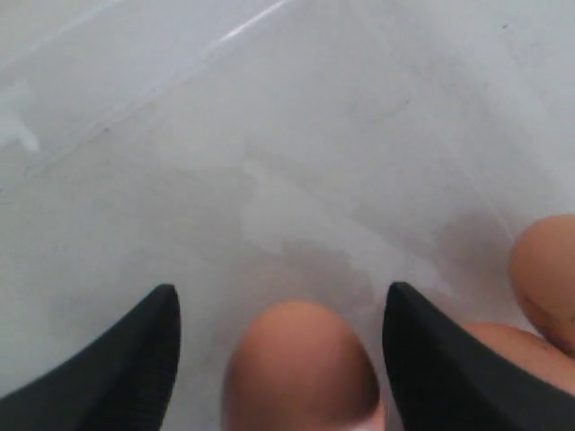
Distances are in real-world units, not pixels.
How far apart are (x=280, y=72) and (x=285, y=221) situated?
52 mm

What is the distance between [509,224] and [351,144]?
65 mm

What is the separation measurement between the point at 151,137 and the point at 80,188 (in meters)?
0.03

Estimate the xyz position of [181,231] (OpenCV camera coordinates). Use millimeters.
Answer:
(-35, 11, 146)

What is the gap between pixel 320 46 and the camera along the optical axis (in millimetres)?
155

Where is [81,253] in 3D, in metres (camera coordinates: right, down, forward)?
(-0.065, 0.018, 0.141)

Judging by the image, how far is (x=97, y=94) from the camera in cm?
14.5

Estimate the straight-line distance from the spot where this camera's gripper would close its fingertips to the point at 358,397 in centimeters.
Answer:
2.8

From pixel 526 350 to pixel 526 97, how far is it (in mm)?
93

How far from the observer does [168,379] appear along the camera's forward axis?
4.21 inches

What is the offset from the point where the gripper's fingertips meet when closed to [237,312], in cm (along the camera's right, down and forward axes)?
(-1.5, 0.6, 2.7)

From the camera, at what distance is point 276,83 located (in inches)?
6.02

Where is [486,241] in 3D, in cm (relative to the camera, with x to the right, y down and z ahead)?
(7.2, 1.6, 16.0)

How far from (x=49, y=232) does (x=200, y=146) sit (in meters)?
0.05

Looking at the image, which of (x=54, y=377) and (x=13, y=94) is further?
(x=13, y=94)

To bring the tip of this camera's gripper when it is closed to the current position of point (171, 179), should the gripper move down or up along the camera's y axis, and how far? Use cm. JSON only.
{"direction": "up", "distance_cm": 3.8}

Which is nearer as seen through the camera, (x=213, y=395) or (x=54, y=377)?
(x=54, y=377)

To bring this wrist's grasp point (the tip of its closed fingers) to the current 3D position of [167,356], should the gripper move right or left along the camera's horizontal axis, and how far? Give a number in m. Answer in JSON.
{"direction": "left", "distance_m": 0.028}

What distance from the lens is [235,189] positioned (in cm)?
14.9

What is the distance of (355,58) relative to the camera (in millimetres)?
157

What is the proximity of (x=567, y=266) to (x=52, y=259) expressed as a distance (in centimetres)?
15.1

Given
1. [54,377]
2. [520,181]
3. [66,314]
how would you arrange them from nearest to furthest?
[54,377] < [66,314] < [520,181]

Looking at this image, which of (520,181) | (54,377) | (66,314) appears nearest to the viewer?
(54,377)

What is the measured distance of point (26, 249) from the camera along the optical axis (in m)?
0.14

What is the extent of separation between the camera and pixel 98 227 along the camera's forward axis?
14.2 centimetres

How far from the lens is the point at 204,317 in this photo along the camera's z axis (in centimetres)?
14.6

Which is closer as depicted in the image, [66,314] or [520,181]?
[66,314]
